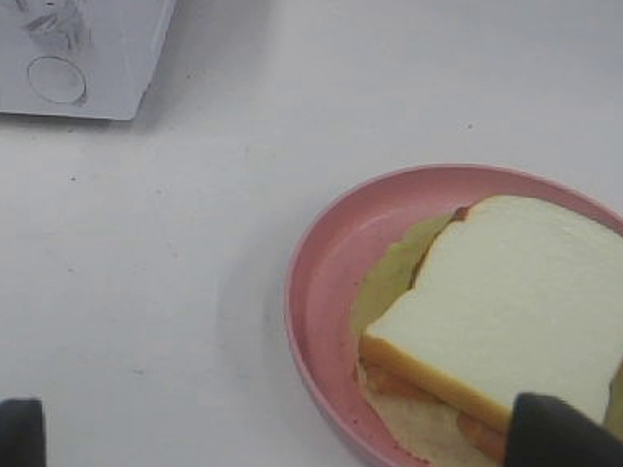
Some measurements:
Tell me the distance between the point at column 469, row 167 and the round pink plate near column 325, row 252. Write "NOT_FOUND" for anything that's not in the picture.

0.101m

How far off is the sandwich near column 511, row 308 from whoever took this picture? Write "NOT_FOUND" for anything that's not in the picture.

0.389m

